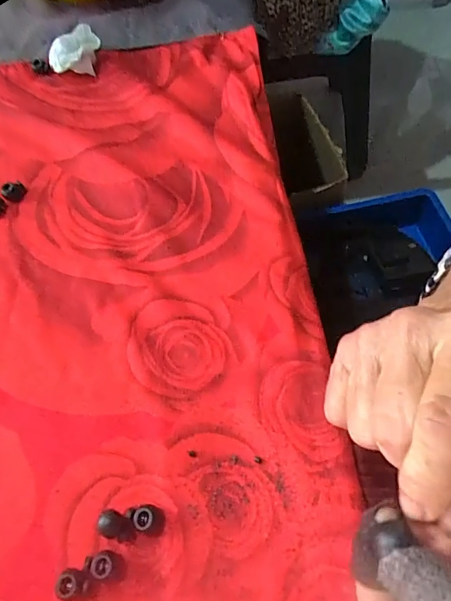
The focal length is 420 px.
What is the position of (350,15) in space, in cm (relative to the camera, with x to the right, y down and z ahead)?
(20.2, -46.2, 68.4)

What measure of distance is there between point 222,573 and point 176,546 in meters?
0.03

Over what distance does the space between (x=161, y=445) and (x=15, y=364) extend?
12.1 centimetres

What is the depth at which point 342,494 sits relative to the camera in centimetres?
24.1

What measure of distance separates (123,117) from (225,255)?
7.78 inches

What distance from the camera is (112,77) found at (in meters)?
0.44

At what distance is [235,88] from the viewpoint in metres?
0.41

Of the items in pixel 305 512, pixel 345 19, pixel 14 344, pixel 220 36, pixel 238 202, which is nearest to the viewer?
pixel 305 512

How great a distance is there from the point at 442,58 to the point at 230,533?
1627 mm

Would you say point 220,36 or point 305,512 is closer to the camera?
point 305,512

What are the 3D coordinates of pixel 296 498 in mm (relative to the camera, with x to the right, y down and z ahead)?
(41, 115, 245)

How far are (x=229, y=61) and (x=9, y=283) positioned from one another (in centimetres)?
31.1

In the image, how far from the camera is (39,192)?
14.78 inches

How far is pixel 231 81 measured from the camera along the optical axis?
41.8 centimetres

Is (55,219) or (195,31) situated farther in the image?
(195,31)

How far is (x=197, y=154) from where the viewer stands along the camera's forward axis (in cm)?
37.7

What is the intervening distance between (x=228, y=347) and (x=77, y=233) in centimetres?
16.4

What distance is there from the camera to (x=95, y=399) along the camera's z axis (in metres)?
0.28

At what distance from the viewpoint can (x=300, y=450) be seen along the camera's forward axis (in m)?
0.26

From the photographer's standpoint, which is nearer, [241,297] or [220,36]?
[241,297]

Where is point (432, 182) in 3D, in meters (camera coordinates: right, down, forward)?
(0.494, -0.282, 1.006)

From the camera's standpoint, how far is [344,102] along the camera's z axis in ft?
2.93

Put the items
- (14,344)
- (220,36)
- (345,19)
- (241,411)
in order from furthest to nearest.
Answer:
1. (345,19)
2. (220,36)
3. (14,344)
4. (241,411)
